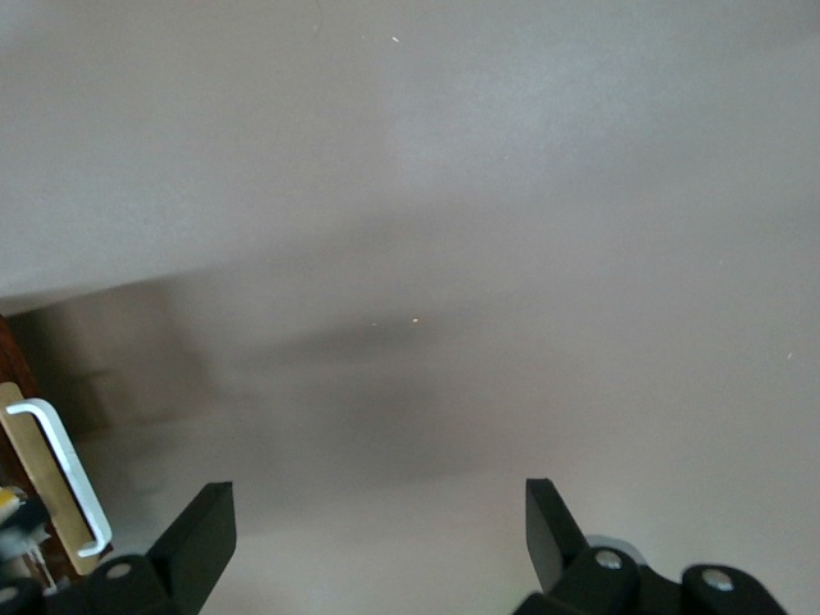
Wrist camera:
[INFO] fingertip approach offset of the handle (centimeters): 27
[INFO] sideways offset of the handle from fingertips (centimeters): 32 to the left
